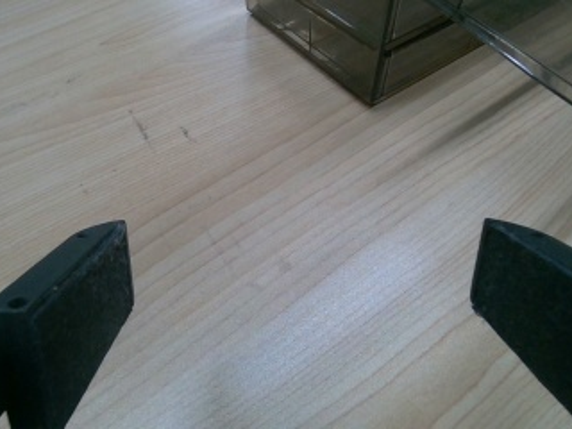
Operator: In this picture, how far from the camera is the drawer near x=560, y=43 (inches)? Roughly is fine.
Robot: 5 inches
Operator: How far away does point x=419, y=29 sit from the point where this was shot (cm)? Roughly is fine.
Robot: 21 centimeters
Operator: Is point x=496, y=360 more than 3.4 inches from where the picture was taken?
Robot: yep
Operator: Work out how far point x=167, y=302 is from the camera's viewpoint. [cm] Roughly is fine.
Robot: 17 centimeters
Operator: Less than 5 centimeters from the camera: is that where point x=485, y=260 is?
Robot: nope
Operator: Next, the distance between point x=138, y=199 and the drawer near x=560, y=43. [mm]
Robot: 185 millimeters
